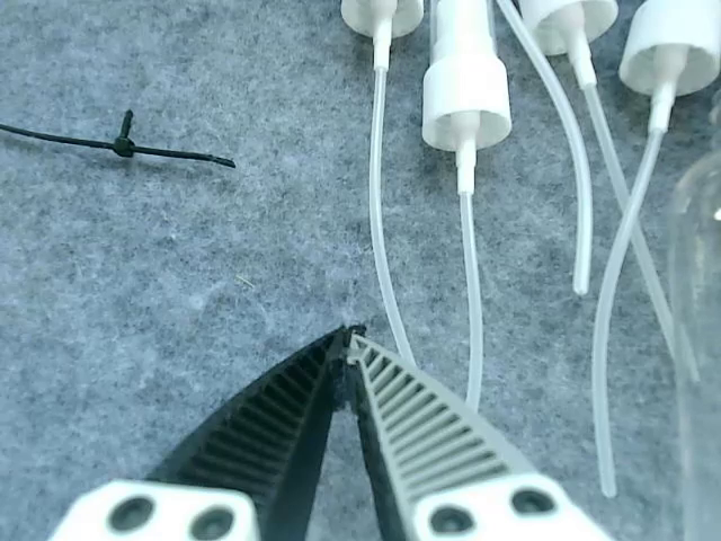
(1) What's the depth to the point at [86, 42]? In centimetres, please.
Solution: 16.2 cm
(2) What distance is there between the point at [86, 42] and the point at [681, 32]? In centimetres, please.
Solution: 17.1 cm
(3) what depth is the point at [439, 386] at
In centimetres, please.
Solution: 10.6 cm
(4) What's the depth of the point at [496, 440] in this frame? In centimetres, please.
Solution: 9.1 cm
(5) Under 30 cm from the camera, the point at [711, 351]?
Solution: Yep
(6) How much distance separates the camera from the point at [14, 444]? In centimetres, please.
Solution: 14.4 cm
